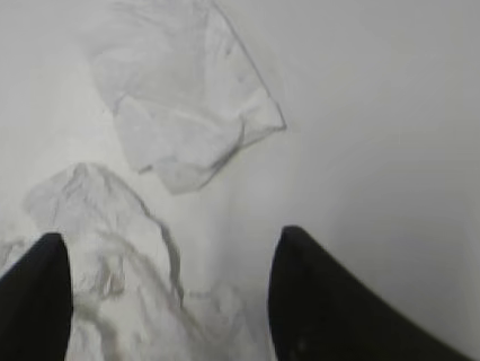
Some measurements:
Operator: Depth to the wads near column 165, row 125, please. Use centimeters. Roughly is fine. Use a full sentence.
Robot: From where the picture was taken, the wads near column 165, row 125 is about 26 cm away.
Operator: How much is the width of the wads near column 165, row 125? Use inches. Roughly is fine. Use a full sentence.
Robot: Edge to edge, the wads near column 165, row 125 spans 3 in.
